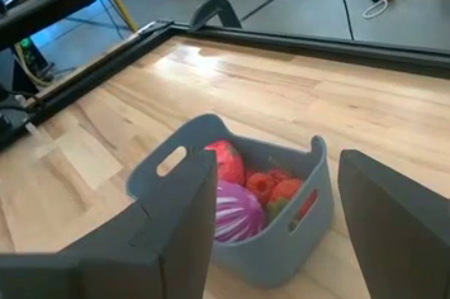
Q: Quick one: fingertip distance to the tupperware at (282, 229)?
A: 149 millimetres
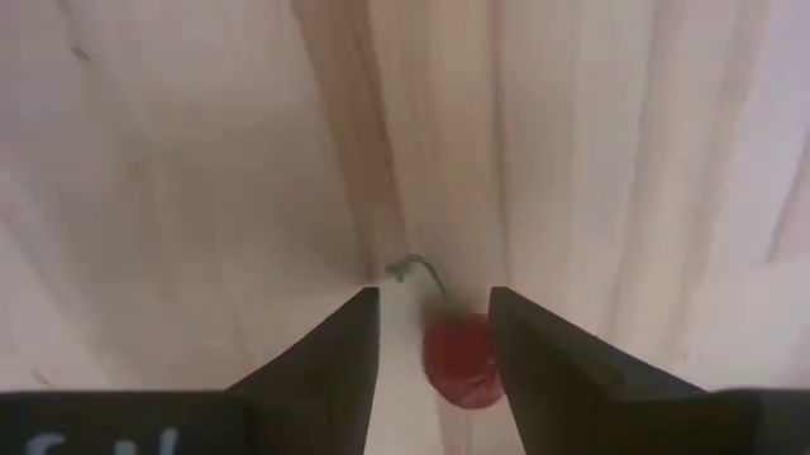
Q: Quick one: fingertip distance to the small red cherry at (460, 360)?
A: 18 millimetres
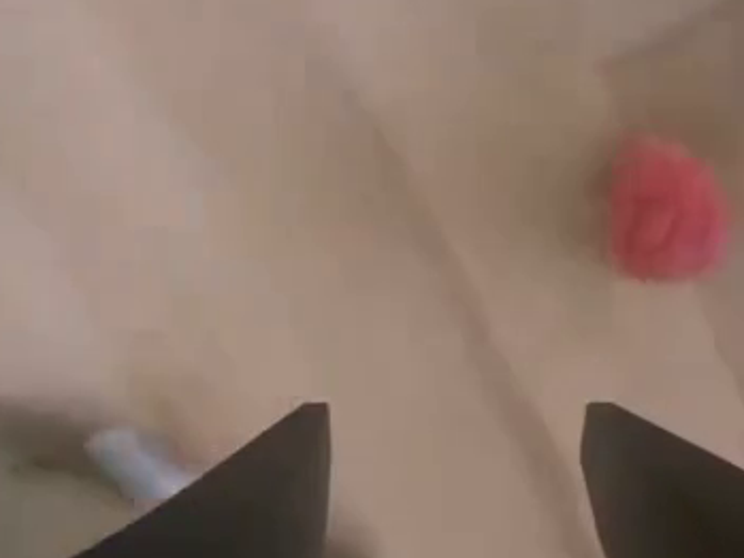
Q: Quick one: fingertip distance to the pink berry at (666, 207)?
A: 70 millimetres
